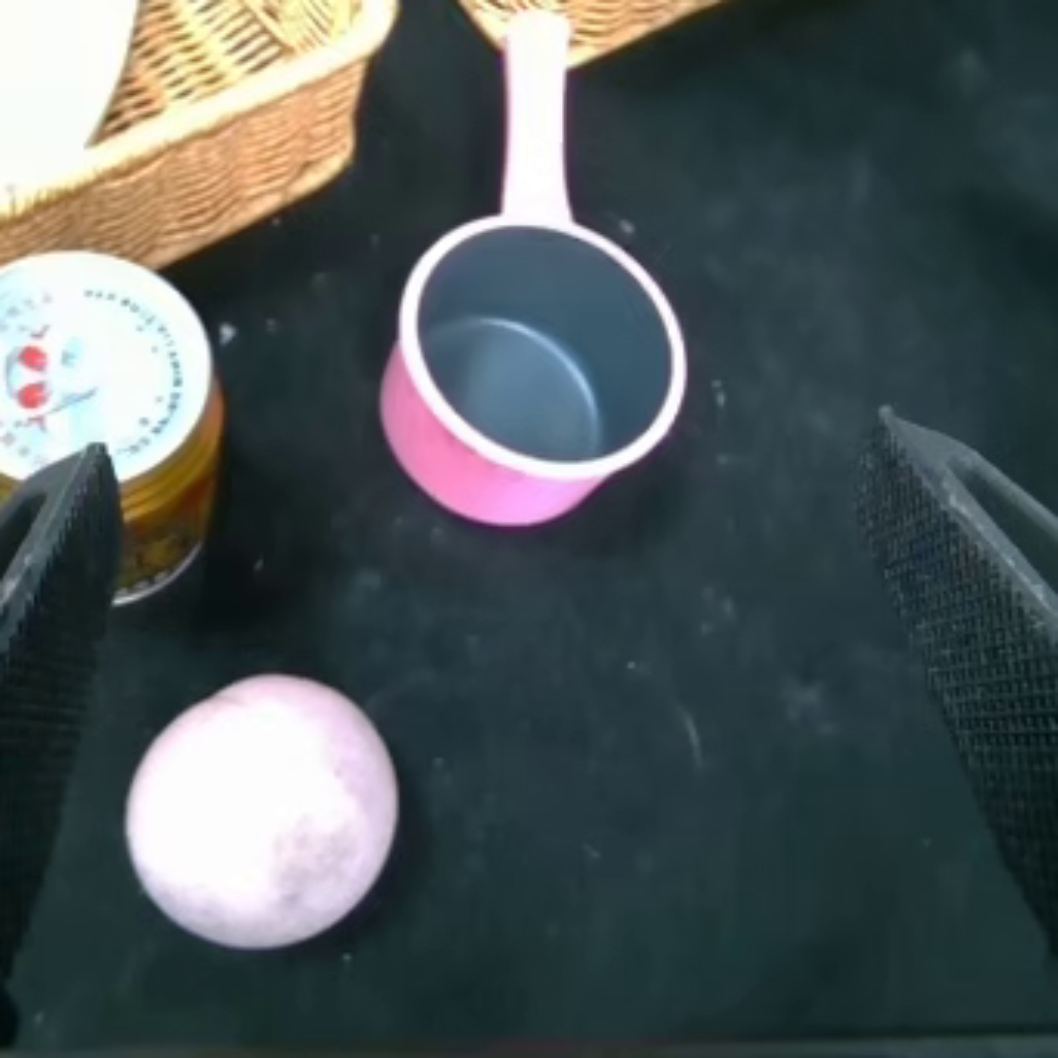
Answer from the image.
Question: If only the left half of the picture were kept, would the ball be cropped out?
Answer: no

Question: Splitting the image down the middle, would the left piece hold more or less of the ball than the right piece?
Answer: more

